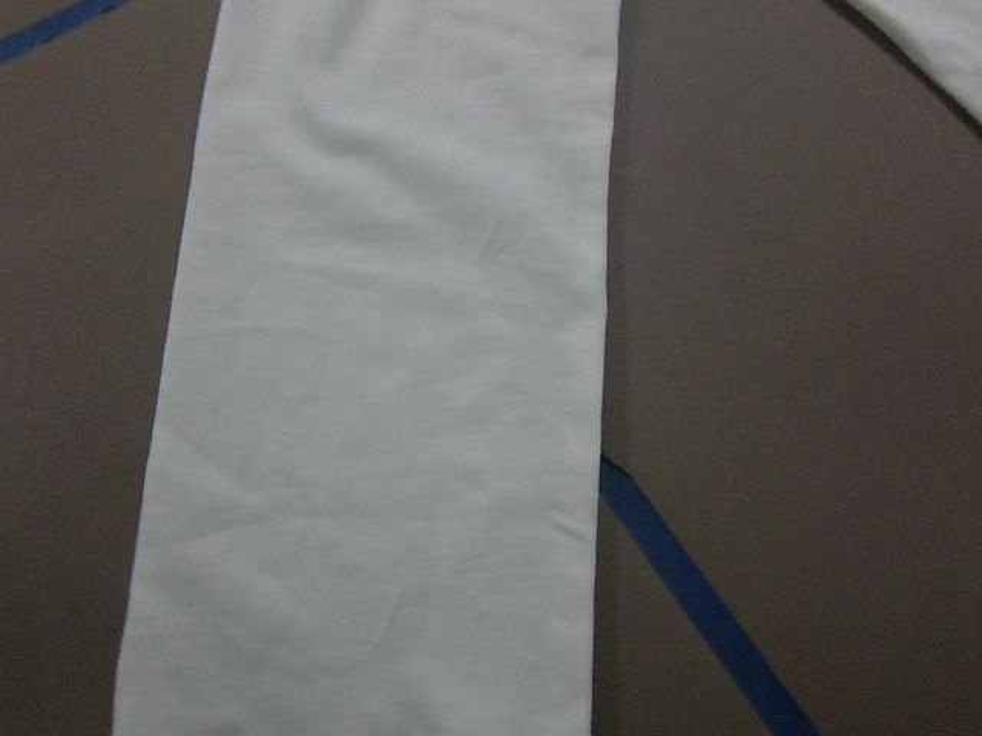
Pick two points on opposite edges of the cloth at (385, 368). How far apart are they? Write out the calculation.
Actual size ~ 12.0 cm
Endpoints: (165, 359), (600, 377)
Size in pixels = sqrt((600 - 165)**2 + (377 - 359)**2) = 435 px
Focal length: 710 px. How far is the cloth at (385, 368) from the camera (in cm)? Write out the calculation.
Distance from the camera = focal length * actual size / size in pixels = 710 * 12.0 / 435 = 19.6 cm
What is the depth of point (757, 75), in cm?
21.5
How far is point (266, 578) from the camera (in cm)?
18.0
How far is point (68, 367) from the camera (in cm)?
20.0
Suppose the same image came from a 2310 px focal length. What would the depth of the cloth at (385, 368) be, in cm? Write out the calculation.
Distance from the camera = focal length * actual size / size in pixels = 2310 * 12.0 / 435 = 63.7 cm
